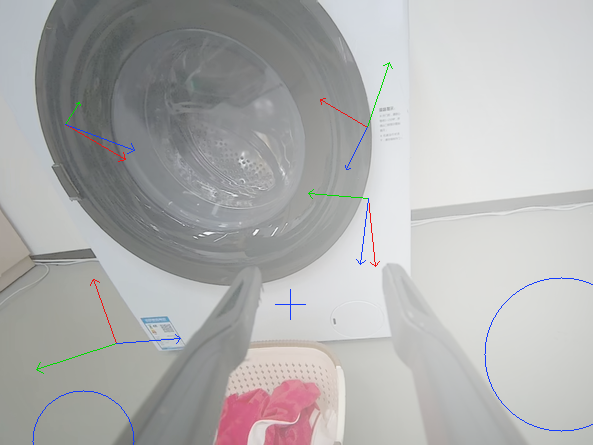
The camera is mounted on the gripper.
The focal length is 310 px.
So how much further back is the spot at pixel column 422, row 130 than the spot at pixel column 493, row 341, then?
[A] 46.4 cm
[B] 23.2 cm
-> B
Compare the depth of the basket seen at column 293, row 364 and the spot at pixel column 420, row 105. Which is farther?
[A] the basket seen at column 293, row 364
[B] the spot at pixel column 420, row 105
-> B
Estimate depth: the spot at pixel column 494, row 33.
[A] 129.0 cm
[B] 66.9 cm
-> B
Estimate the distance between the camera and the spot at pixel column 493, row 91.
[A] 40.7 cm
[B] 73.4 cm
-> B
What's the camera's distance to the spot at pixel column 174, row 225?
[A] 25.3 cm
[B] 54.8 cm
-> B
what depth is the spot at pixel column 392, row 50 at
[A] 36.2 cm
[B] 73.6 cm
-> A
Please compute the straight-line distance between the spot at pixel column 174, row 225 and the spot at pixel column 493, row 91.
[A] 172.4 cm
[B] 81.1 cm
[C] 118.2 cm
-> B
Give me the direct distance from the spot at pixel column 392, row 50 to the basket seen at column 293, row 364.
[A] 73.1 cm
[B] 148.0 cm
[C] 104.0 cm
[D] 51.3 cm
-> D
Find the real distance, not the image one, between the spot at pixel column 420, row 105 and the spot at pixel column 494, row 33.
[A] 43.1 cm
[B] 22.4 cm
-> B
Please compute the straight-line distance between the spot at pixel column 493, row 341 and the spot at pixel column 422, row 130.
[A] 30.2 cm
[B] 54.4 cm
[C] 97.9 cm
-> B
